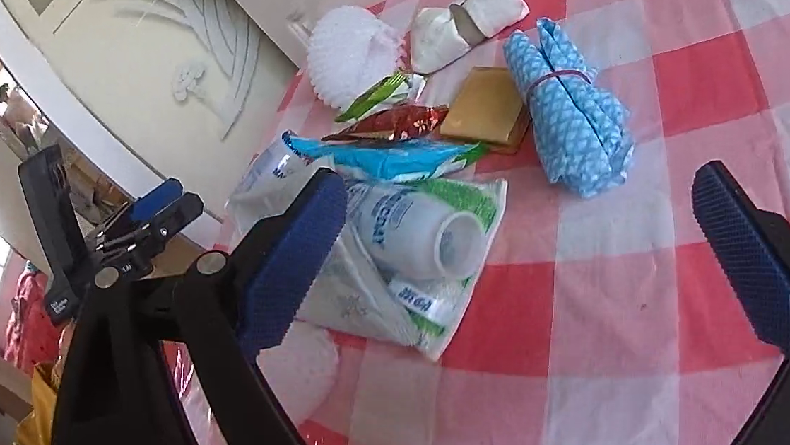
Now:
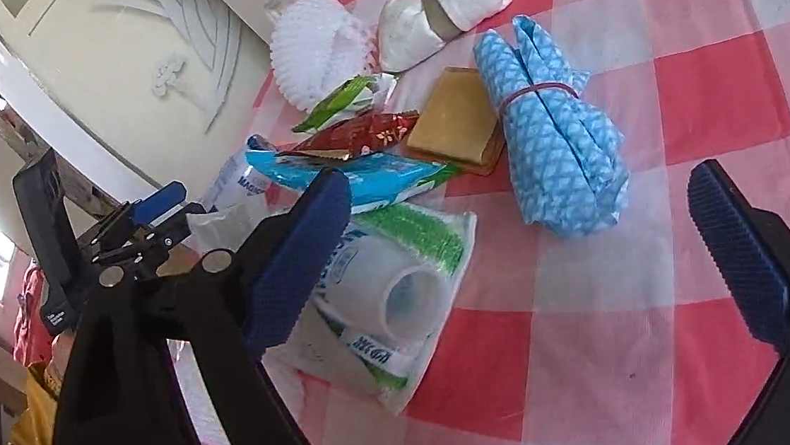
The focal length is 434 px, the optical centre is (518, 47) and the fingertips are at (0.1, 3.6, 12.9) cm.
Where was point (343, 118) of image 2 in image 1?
[382, 109]
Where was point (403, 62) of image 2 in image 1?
[433, 64]
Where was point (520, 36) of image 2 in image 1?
[543, 34]
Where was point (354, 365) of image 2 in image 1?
[397, 316]
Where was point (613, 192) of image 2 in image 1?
[621, 156]
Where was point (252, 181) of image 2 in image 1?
[285, 171]
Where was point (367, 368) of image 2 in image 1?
[410, 316]
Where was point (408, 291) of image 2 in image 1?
[453, 237]
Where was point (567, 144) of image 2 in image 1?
[584, 115]
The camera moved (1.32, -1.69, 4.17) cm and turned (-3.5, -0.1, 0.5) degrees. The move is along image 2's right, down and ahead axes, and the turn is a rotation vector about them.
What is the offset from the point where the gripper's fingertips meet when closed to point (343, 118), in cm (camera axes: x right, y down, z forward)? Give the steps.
In image 1: (382, 109)
Lens distortion: too large to triangulate
Estimated depth ≈ 23.7 cm
Right of the camera ≈ -10.3 cm
Down from the camera ≈ 4.1 cm
Offset = (right, down, depth) − fingertips = (-10.3, 4.1, 23.7) − (0.1, 3.6, 12.9) = (-10.4, 0.5, 10.8) cm
Between the fingers? no
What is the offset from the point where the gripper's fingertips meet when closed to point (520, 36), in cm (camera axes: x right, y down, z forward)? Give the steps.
In image 1: (543, 34)
Lens distortion: small
Without the rotation = (543, 34) rotated by (3.5, 0.1, -0.5) degrees = (544, 7)
Parallax in y = 7 − 36 = -29 px
Pixels from centre = 7 − 47 = -40 px
Depth = (focal length × move down − pixels from centre × move ahead) ÷ parallax = (434 × (-1.69) − (-40) × 4.17) ÷ (-29) = (-733.46 − (-166.8)) ÷ (-29) = -566.66 ÷ (-29) = 19.5 cm
Right of the camera = (x − centre x) × depth ÷ focal length = (520 − 518) × 19.5 ÷ 434 = 0.1 cm
Down from the camera = (y − centre y) × depth ÷ focal length = (36 − 47) × 19.5 ÷ 434 = -0.5 cm
Offset = (right, down, depth) − fingertips = (0.1, -0.5, 19.5) − (0.1, 3.6, 12.9) = (0.0, -4.1, 6.6) cm
Between the fingers? no
